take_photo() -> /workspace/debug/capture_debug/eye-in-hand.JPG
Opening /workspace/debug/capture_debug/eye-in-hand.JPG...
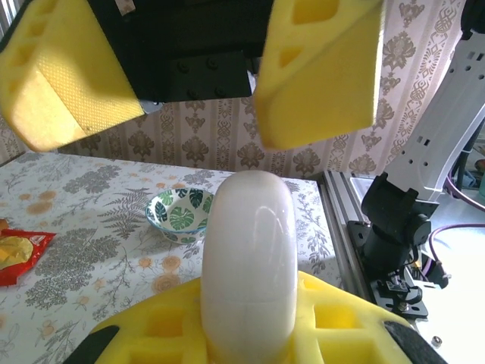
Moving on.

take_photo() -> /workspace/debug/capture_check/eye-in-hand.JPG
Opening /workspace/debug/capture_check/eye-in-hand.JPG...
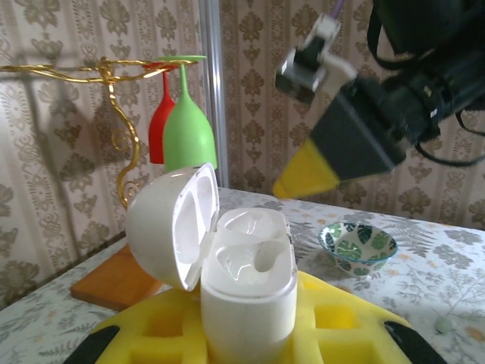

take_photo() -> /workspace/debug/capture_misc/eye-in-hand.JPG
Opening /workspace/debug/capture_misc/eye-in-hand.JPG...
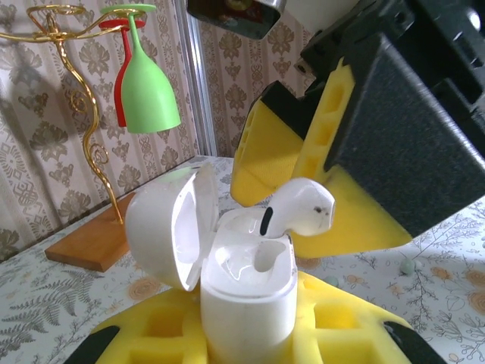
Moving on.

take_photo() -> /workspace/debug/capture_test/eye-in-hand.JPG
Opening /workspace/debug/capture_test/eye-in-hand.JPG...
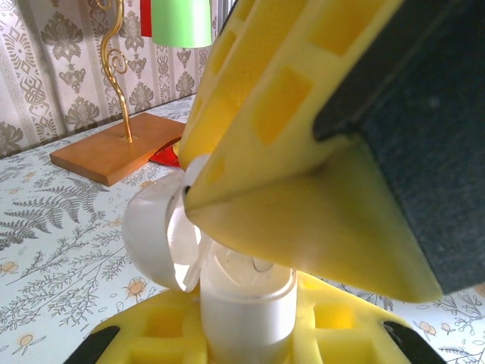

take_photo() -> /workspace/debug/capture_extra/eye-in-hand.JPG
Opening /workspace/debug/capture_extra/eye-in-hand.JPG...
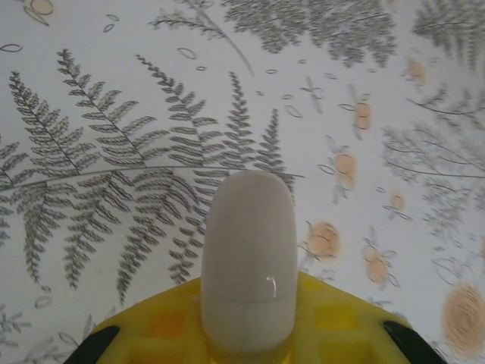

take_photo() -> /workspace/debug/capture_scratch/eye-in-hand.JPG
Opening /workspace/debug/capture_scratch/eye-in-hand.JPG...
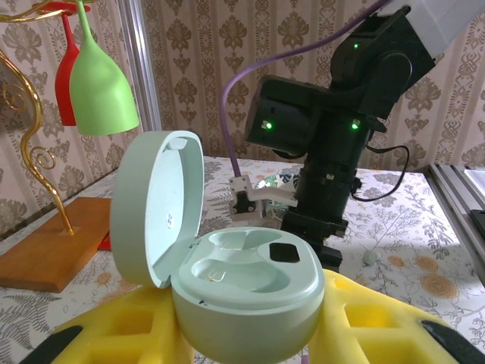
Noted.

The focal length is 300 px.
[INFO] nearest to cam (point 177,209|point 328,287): point 328,287
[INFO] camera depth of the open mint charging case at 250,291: 0.067 meters
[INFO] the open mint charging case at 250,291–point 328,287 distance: 0.022 meters
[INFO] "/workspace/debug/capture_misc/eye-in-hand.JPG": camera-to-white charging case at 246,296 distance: 0.053 meters
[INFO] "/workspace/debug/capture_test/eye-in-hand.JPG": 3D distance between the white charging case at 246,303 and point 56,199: 0.416 meters
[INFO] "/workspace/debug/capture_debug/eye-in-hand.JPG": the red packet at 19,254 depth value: 0.414 meters
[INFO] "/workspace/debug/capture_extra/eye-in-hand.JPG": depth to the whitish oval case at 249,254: 0.060 meters
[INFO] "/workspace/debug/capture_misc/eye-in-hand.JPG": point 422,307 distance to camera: 0.316 meters
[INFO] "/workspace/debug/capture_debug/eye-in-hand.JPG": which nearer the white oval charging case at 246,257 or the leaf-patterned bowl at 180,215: the white oval charging case
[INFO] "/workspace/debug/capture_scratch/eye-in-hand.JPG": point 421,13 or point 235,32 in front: point 421,13
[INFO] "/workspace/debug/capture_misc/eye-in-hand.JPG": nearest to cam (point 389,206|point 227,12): point 389,206
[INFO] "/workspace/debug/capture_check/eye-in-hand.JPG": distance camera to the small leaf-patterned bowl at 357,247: 0.527 meters
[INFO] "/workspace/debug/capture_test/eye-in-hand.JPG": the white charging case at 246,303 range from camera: 0.052 meters
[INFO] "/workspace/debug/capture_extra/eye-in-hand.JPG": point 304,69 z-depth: 0.163 meters
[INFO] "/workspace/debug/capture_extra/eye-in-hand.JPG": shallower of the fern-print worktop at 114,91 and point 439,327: the fern-print worktop at 114,91
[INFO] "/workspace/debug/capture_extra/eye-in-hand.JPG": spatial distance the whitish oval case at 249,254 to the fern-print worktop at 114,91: 0.100 meters
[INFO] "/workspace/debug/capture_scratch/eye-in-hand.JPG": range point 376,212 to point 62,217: 0.522 meters
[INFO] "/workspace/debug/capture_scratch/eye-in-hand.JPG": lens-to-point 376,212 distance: 0.517 meters
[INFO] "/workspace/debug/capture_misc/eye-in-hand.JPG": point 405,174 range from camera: 0.082 meters
